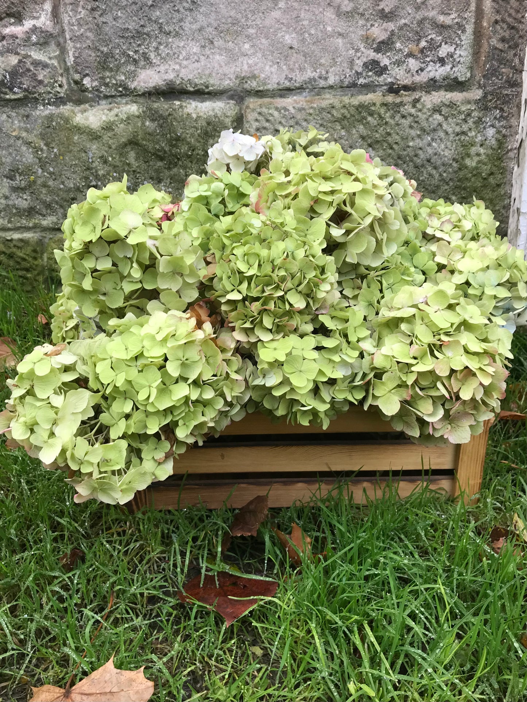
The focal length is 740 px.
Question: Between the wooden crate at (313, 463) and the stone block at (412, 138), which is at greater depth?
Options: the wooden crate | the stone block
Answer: the stone block

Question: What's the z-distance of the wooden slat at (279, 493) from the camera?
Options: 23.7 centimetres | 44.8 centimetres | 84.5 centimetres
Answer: 84.5 centimetres

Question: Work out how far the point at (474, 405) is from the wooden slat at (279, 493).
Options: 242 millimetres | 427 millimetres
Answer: 242 millimetres

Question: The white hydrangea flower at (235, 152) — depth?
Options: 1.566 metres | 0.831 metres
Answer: 0.831 metres

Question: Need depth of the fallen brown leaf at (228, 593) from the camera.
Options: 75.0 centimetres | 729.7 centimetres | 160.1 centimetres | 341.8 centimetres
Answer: 75.0 centimetres

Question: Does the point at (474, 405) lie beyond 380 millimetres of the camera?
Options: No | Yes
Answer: Yes

